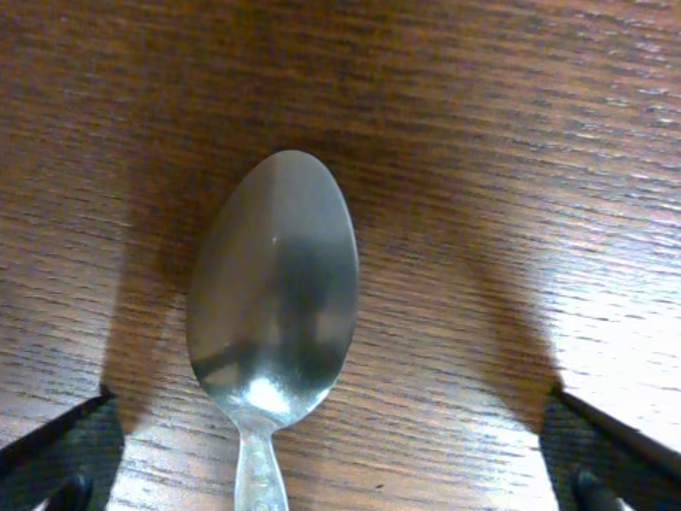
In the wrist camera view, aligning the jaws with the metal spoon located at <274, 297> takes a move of 1 centimetre left and 3 centimetres up.
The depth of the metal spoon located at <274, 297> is 7 centimetres.
